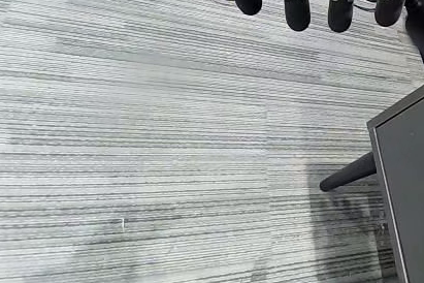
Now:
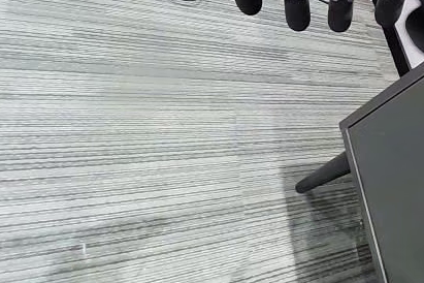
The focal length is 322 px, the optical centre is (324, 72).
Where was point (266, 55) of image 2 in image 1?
[298, 55]
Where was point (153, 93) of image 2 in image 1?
[192, 84]
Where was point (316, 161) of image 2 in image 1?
[340, 161]
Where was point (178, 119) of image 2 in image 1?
[214, 110]
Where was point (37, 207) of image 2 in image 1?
[84, 180]
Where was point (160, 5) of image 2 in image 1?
[203, 3]
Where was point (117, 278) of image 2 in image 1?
[150, 253]
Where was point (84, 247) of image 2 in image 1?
[122, 221]
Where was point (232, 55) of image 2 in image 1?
[266, 53]
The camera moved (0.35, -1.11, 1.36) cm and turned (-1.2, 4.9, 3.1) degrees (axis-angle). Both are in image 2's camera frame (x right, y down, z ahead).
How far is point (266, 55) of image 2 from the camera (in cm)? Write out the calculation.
In image 1: (298, 55)
Lens distortion: small
With the camera's turn undone = (298, 55) rotated by (1.2, -4.9, -3.1) degrees = (269, 50)
Disparity in y = 50 - 55 = -5 px, too small to triangulate
Depth by eye ≈ 75.2 cm
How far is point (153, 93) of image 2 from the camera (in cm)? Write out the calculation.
In image 1: (192, 84)
Lens distortion: small
With the camera's turn undone = (192, 84) rotated by (1.2, -4.9, -3.1) degrees = (159, 86)
Disparity in y = 86 - 93 = -7 px, too small to triangulate
Depth by eye ≈ 57.6 cm
